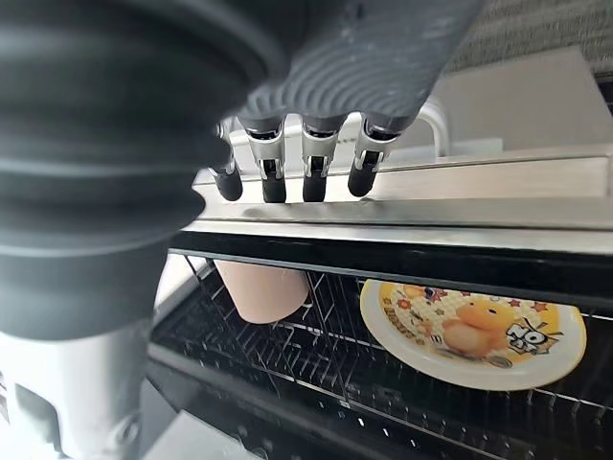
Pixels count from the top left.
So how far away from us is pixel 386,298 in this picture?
12.9 inches.

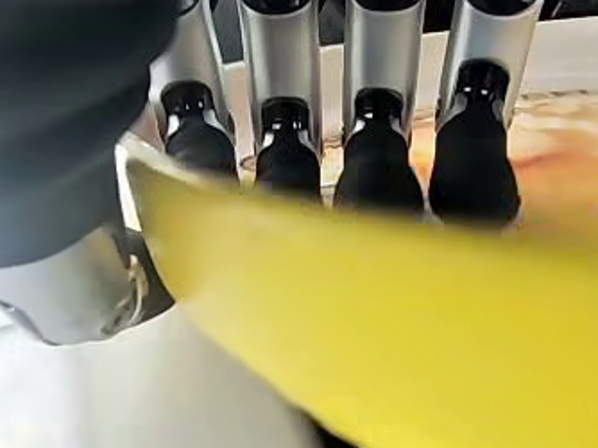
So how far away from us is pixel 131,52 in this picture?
2.6 inches.

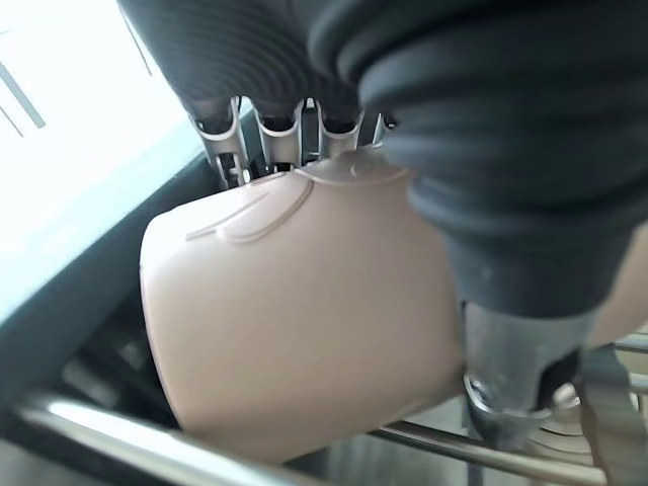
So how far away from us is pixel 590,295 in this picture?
2.5 inches.

